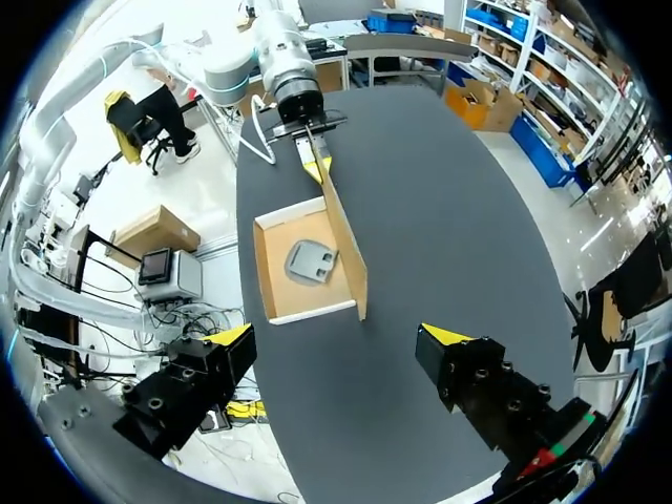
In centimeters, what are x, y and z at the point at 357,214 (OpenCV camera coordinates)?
(3.7, -7.5, 42.9)

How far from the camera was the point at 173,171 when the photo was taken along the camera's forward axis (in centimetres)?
166.6

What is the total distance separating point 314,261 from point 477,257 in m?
0.316

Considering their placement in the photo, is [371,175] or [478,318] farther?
[371,175]

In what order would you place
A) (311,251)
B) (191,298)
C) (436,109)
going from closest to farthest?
1. (311,251)
2. (436,109)
3. (191,298)

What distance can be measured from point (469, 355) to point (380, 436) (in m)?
0.342

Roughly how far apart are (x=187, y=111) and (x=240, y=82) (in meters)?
3.348

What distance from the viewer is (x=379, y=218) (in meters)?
0.422

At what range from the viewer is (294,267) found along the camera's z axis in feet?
1.244

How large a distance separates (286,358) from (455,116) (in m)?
0.820

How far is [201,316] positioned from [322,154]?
1106mm

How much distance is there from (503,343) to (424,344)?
366 millimetres

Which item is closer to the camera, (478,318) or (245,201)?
(478,318)

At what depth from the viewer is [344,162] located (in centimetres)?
48.5

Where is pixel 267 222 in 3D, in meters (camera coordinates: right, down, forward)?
(-0.141, -0.061, 0.419)

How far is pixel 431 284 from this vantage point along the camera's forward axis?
14.46 inches

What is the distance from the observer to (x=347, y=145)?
508 mm

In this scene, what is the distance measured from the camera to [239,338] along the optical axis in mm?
90

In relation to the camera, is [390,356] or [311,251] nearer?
[390,356]

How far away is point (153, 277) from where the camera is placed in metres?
0.857

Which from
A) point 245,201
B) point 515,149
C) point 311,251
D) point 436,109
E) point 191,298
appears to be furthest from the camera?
point 515,149

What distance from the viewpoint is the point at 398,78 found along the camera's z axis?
6.241 ft

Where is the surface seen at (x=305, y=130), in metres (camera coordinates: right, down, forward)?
(-0.053, -0.191, 0.306)
